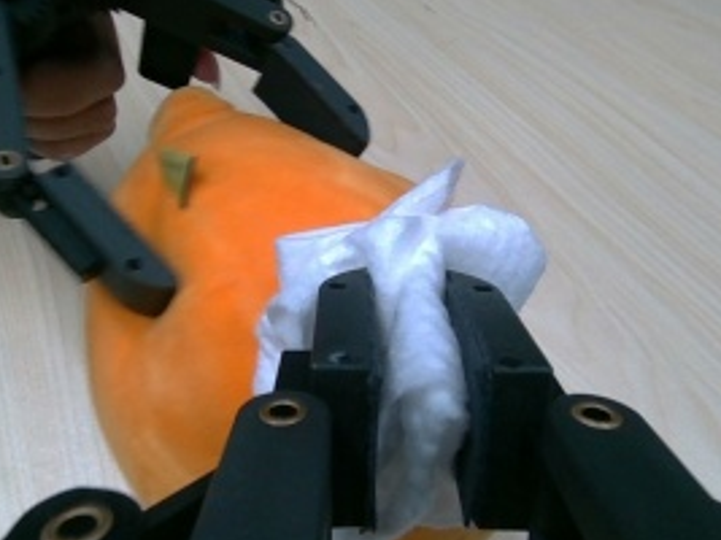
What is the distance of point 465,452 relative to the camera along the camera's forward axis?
79 millimetres

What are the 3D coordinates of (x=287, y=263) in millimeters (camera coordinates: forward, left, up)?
(107, 13, 1)

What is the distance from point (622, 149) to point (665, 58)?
10.9 cm

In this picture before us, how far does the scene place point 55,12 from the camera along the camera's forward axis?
164 millimetres

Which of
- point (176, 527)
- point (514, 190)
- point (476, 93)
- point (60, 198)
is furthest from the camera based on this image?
point (476, 93)

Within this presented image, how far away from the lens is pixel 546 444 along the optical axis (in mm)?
67

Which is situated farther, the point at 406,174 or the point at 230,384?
the point at 406,174

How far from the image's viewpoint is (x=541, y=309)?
9.70 inches

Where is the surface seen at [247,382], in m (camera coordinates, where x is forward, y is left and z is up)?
(0.102, 0.020, -0.020)

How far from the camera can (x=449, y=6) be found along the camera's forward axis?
416mm

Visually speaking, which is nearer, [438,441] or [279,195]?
[438,441]

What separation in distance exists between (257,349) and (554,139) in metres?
0.265

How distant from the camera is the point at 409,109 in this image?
334 millimetres

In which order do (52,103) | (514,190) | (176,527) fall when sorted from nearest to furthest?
(176,527) → (52,103) → (514,190)

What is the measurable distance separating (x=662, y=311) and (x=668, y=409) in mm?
46

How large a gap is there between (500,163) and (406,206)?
0.642ft

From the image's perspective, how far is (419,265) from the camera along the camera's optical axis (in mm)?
98

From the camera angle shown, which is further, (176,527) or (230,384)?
(230,384)

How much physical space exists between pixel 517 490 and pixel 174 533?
0.042 m

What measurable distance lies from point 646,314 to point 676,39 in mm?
245

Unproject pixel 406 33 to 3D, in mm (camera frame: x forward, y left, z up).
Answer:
(388, -30, 156)

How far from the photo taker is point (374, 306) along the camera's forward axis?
90 millimetres

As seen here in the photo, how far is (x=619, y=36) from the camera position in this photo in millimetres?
394
